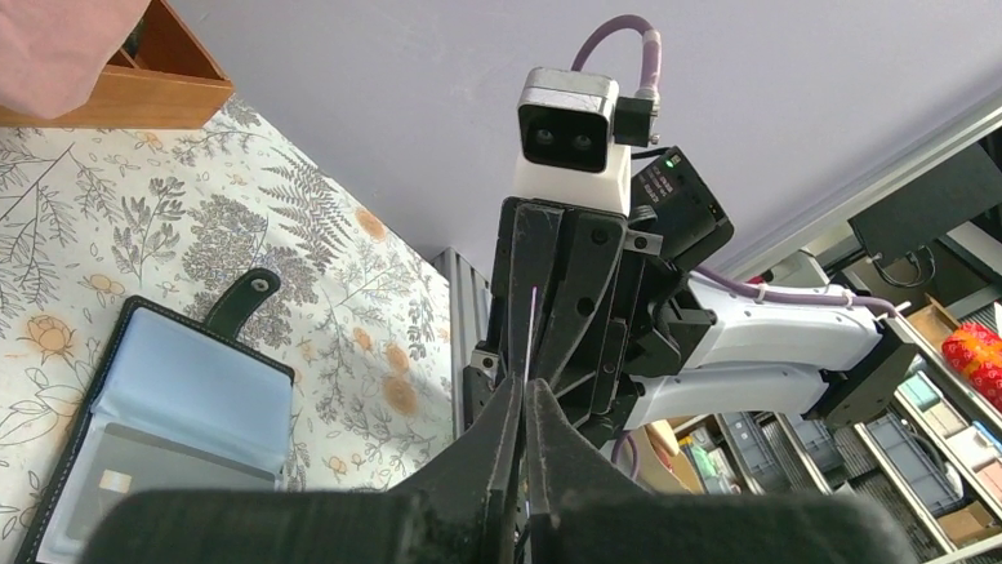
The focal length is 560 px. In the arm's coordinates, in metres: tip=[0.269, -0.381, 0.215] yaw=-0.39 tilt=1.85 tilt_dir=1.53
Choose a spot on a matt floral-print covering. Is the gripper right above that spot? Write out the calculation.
Matt floral-print covering: at (145, 213)
Where the gripper would land: below the image
Error right in the image ≈ -0.150 m
Error up in the image ≈ 0.212 m
Image right, in the arm's axes = (cos(yaw), sin(yaw)) = (cos(-0.39), sin(-0.39)) = (0.925, -0.380)
Image up, in the arm's axes = (-sin(yaw), cos(yaw)) = (0.380, 0.925)
Move = error right × image right + error up × image up = -0.150 × (0.925, -0.380) + 0.212 × (0.380, 0.925) = (-0.058, 0.253) m
New position = tip + move = (0.269, -0.381) + (-0.058, 0.253) = (0.211, -0.128) m
Length of the move = √((-0.058)² + 0.253²) = 0.260 m
Lined up (within 0.02 m)? 0.260 ≥ 0.02, so no
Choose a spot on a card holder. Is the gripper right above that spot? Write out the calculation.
Card holder: at (182, 418)
Where the gripper would land: below the image
Error right in the image ≈ -0.048 m
Error up in the image ≈ 0.098 m
Image right, in the arm's axes = (cos(yaw), sin(yaw)) = (cos(-0.39), sin(-0.39)) = (0.925, -0.380)
Image up, in the arm's axes = (-sin(yaw), cos(yaw)) = (0.380, 0.925)
Move = error right × image right + error up × image up = -0.048 × (0.925, -0.380) + 0.098 × (0.380, 0.925) = (-0.007, 0.109) m
New position = tip + move = (0.269, -0.381) + (-0.007, 0.109) = (0.262, -0.272) m
Length of the move = √((-0.007)² + 0.109²) = 0.109 m
Lined up (within 0.02 m)? 0.109 ≥ 0.02, so no
